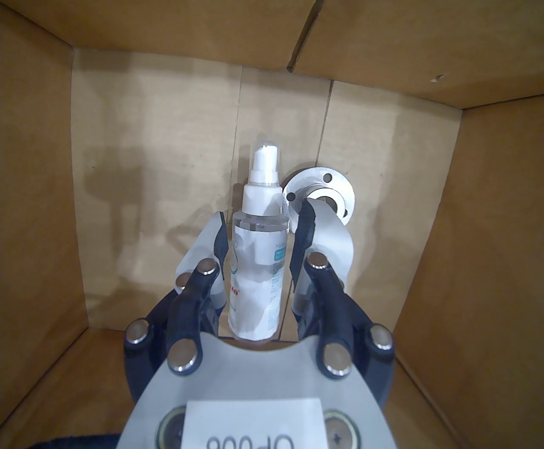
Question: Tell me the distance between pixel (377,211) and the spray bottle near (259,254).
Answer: 10.7 cm

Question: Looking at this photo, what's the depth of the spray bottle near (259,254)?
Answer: 11.4 cm

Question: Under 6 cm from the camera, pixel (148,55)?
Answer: No

